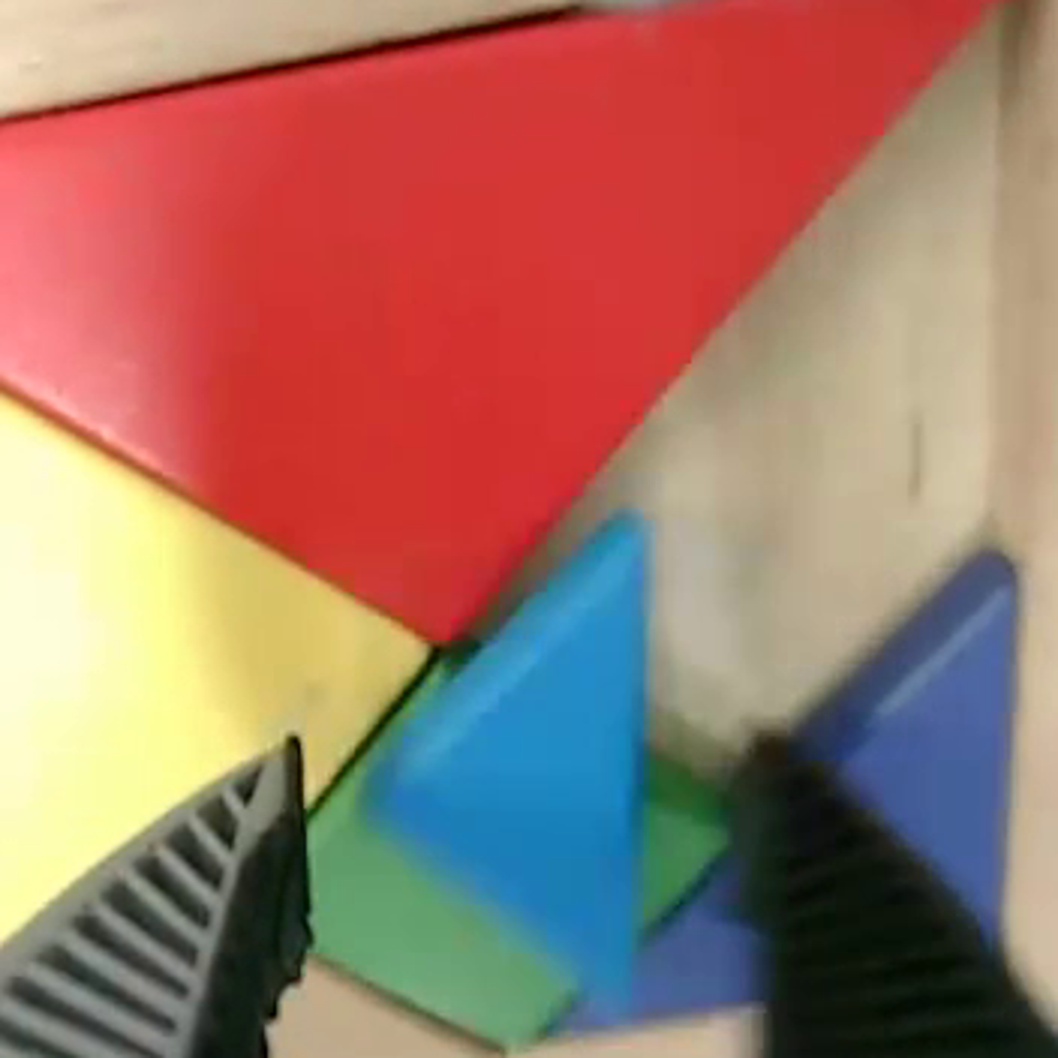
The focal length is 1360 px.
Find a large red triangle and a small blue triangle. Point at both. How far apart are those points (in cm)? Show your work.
Large red triangle: at (374, 293), depth: about 10.7 cm
Small blue triangle: at (515, 779), depth: about 12.3 cm
Difference across the image: about 4.2 cm
Depth difference = 12.3 - 10.7 = 1.6 cm
Total distance = sqrt(difference across the image^2 + depth difference^2) = sqrt(4.2^2 + 1.6^2) = 4.5 cm
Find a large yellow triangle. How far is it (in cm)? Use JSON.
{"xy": [79, 647], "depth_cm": 12.7}
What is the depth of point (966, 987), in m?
0.091
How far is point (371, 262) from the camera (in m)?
0.106
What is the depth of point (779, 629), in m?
0.131
